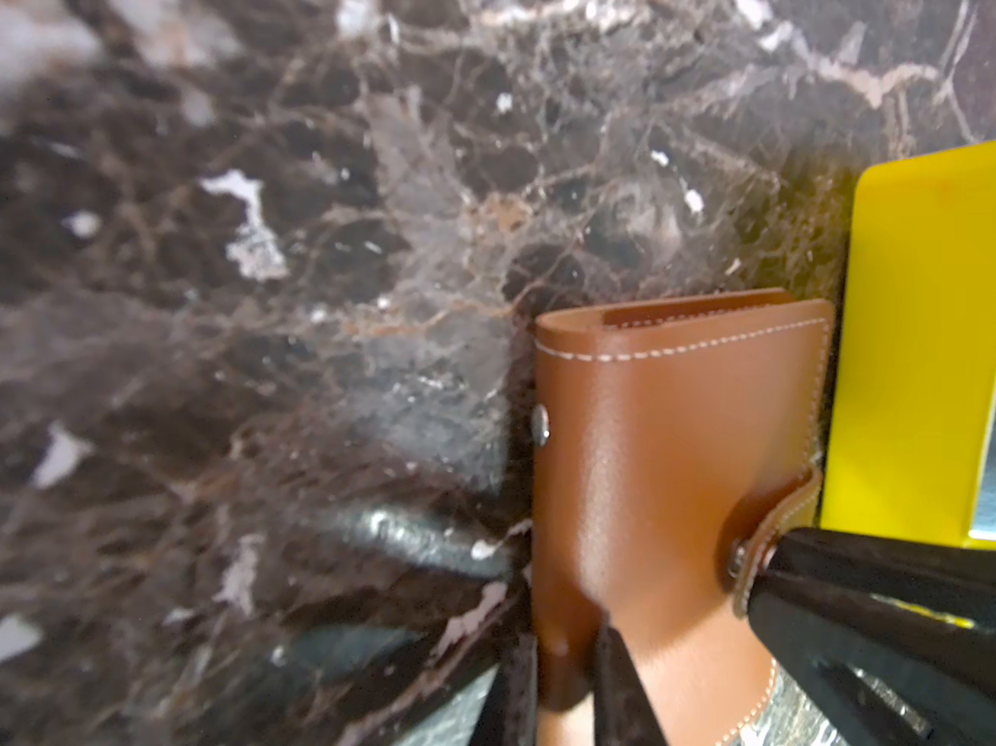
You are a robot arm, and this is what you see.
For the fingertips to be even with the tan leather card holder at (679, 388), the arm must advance 0.016 m.
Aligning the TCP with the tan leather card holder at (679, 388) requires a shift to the right.
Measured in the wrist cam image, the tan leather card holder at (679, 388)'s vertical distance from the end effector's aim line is 0.044 m up.
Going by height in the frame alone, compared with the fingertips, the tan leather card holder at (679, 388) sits higher.
